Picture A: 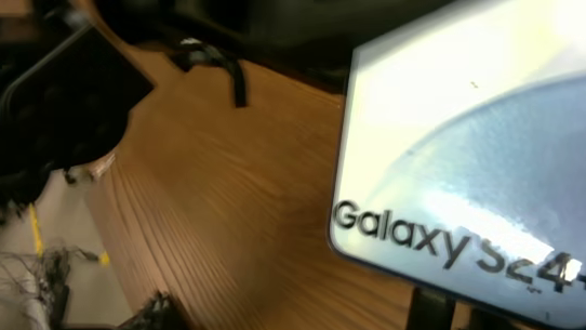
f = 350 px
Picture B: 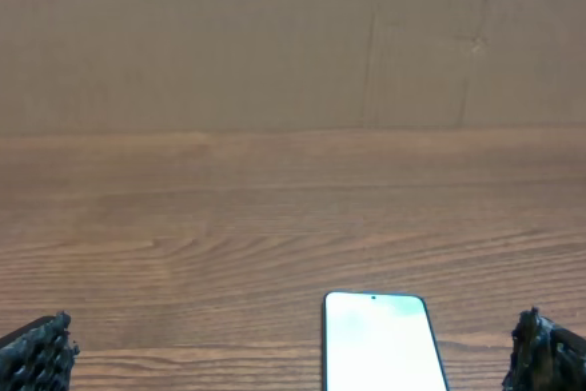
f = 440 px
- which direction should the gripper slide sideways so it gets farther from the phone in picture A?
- Left
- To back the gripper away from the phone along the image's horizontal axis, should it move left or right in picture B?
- Left
